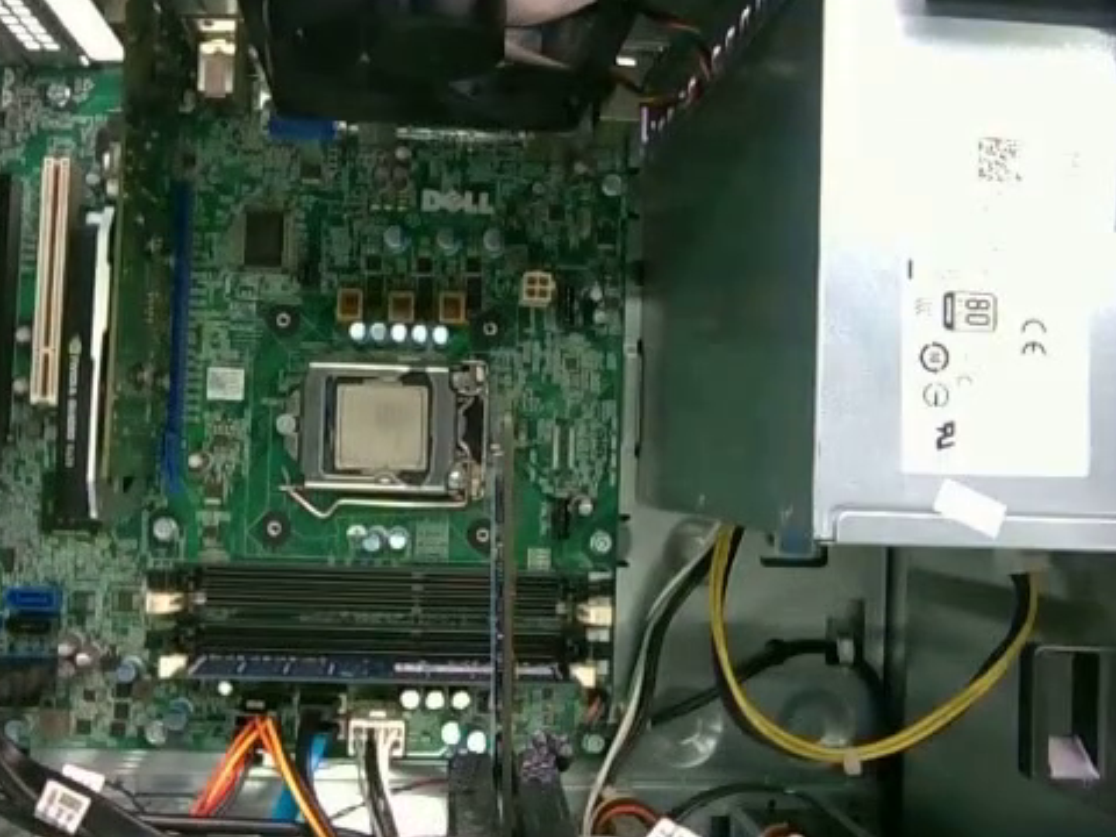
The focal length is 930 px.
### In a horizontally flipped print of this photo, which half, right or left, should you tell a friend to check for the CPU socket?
right

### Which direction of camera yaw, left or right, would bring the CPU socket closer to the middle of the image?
left

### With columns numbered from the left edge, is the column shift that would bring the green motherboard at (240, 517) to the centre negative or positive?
positive

